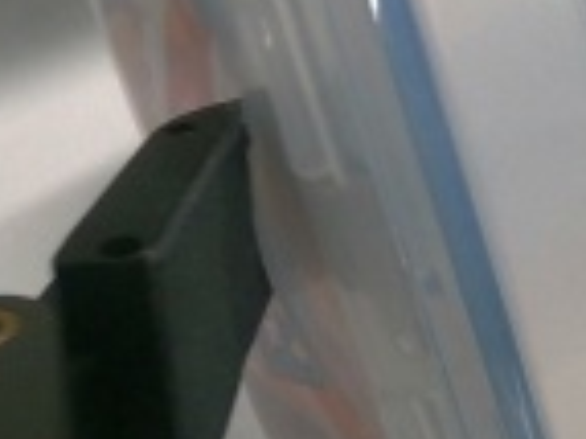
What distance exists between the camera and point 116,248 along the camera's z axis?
80mm

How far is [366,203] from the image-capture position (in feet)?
0.313

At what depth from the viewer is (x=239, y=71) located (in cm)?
10.2

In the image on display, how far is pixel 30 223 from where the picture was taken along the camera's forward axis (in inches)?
6.46

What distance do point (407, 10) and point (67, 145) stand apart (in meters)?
0.099

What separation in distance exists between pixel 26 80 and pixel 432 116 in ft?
0.359

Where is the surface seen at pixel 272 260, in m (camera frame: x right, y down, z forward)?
(-0.002, 0.005, 0.112)

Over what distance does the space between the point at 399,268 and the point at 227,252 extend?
18 mm

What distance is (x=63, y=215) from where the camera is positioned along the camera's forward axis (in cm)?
16.7

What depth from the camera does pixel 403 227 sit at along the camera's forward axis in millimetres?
93

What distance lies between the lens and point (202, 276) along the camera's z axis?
88 mm

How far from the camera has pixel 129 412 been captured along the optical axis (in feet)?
0.266

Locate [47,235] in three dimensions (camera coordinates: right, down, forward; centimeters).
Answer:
(-4.2, 0.3, 16.4)

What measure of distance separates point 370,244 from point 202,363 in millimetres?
23

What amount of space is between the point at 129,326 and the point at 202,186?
0.017 m

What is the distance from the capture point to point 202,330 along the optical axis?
8.7 cm

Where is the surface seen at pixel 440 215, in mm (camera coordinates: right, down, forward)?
(15, 0, 90)

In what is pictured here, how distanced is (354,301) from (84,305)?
35mm
